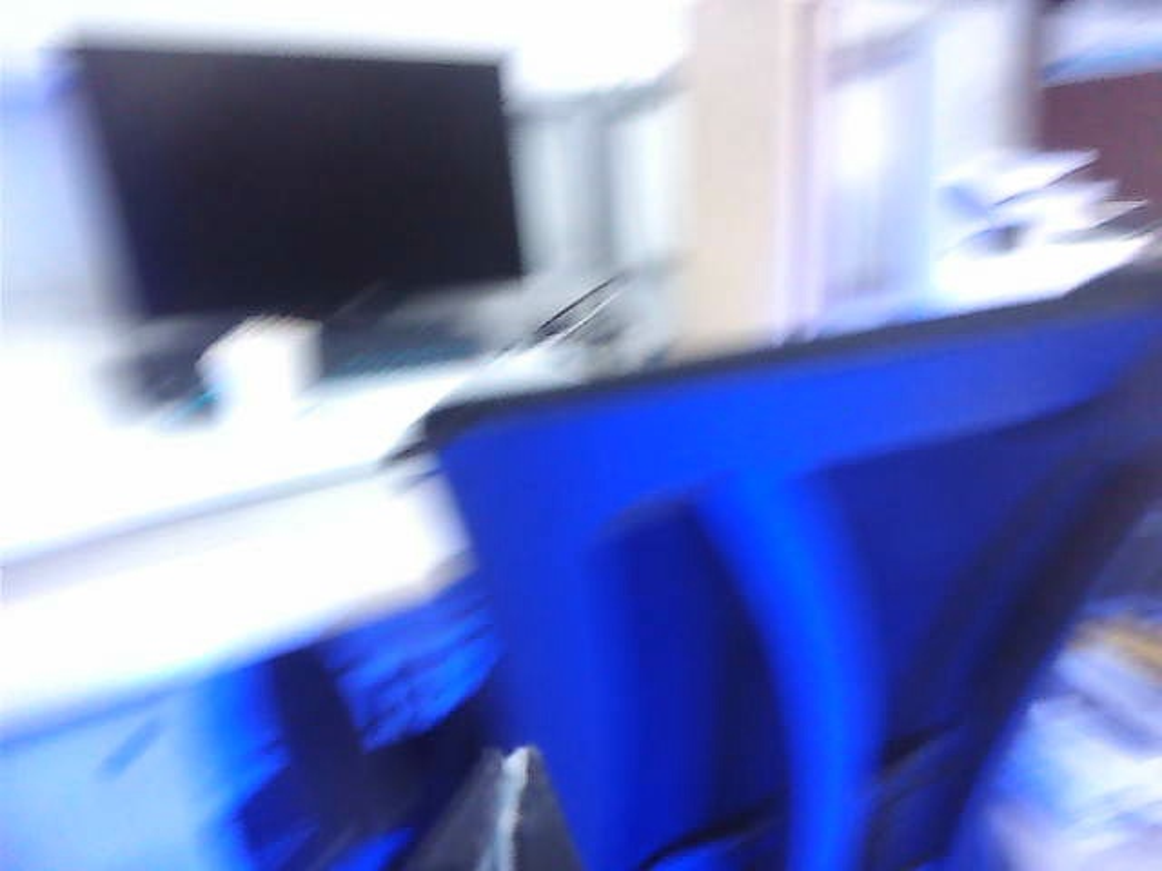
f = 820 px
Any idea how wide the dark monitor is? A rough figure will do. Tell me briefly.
308 mm wide.
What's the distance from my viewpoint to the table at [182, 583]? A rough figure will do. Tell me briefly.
Looks like 652 mm.
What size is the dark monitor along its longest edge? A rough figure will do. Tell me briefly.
I'd put the dark monitor at 490 mm.
